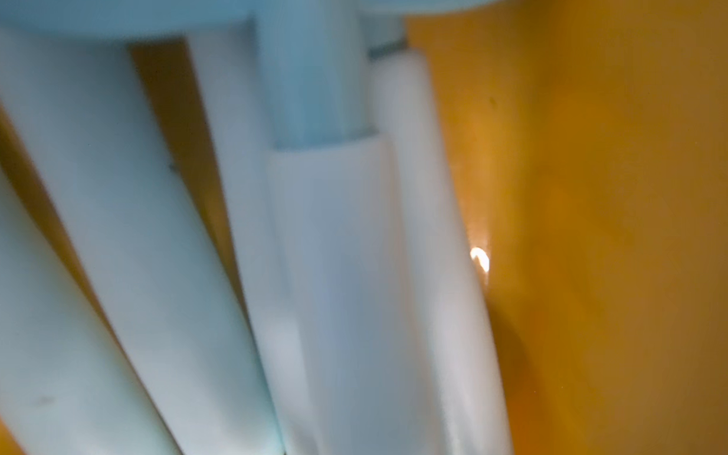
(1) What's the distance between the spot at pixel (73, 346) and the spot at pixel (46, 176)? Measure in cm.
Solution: About 3.7 cm, straight-line.
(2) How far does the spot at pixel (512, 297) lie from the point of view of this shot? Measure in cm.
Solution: The camera is 9.6 cm from the spot at pixel (512, 297).
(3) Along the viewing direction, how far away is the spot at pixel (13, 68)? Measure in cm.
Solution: 6.4 cm or so.
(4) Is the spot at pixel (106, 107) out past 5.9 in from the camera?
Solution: No
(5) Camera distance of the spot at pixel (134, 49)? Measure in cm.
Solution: Depth: 7.8 cm.
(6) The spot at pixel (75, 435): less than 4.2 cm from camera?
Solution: No
